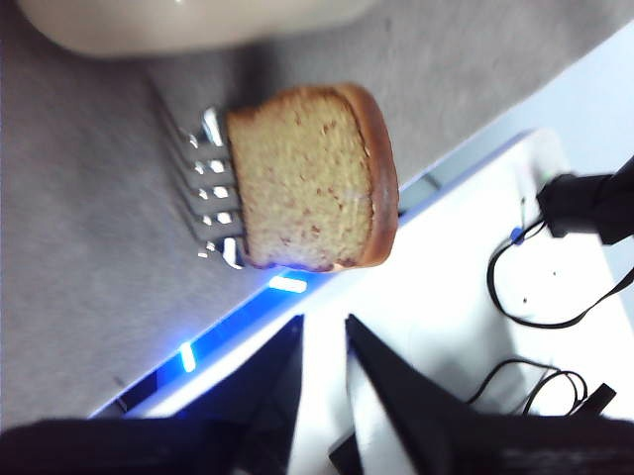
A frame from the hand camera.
* **the spot at (204, 365) distance from viewpoint (mm):** 331
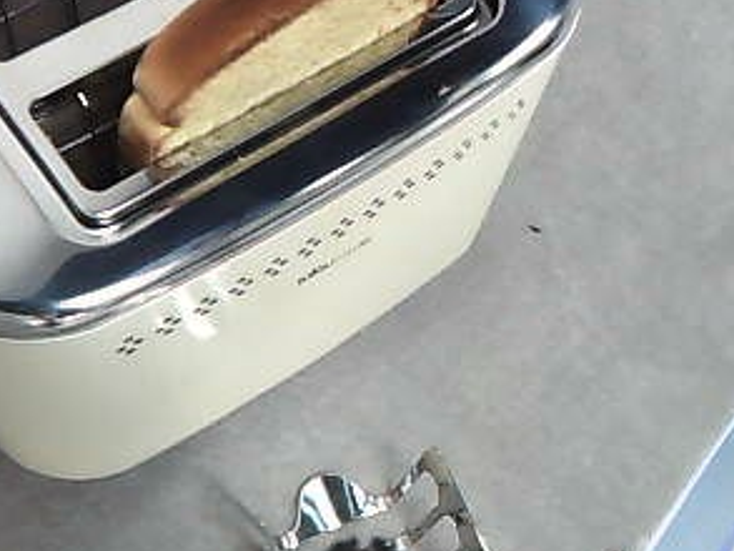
* **the spot at (537, 314) distance from viewpoint (mm):** 535
